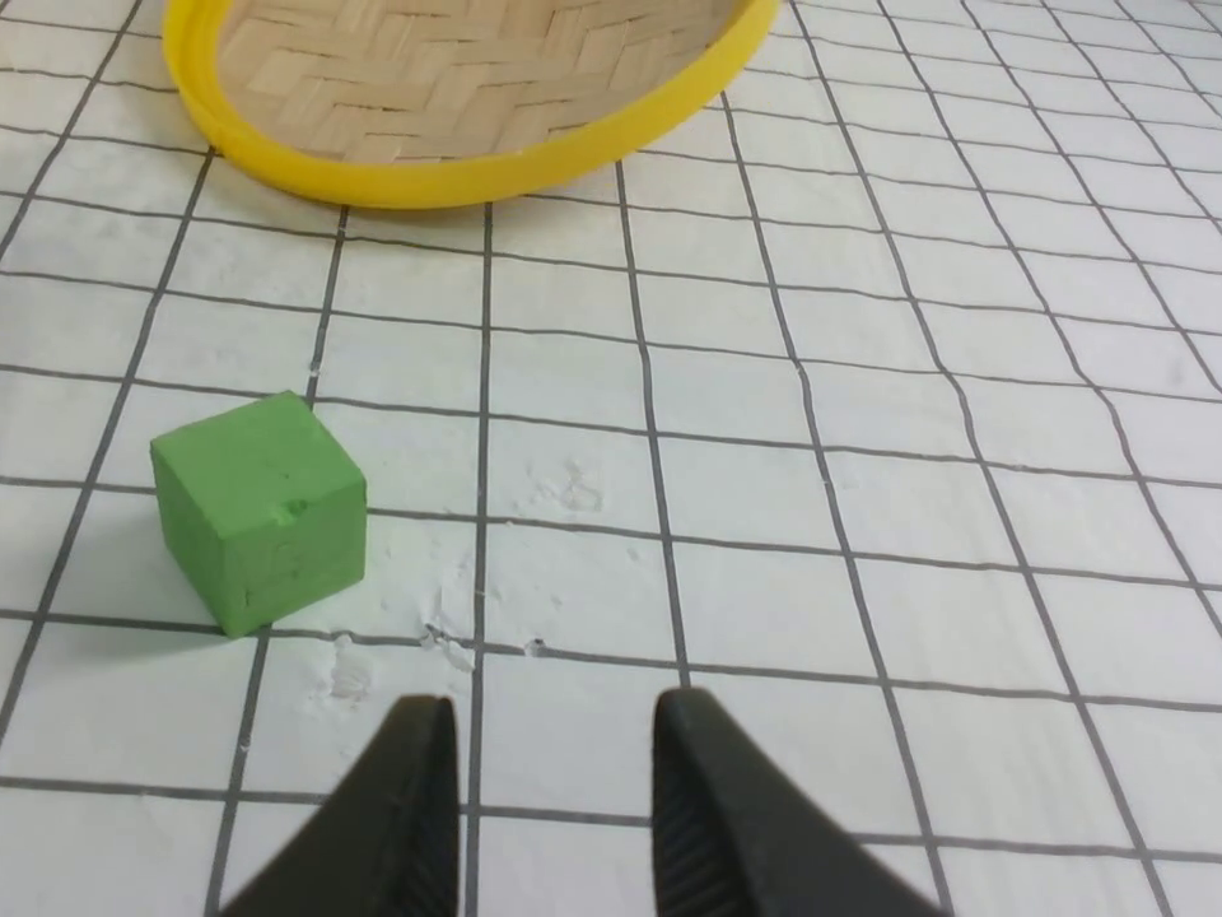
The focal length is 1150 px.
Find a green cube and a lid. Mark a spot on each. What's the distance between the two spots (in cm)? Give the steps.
Green cube: at (261, 510), depth ≈ 23.6 cm
Lid: at (457, 88), depth ≈ 41.5 cm
Offset across the image ≈ 15.0 cm
Depth offset = 41.5 - 23.6 = 17.9 cm
Total distance = √(offset across the image² + depth offset²) = √(15.0² + 17.9²) = 23.4 cm
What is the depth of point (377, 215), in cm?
38.2
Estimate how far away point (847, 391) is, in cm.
34.7
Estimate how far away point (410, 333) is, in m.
0.341
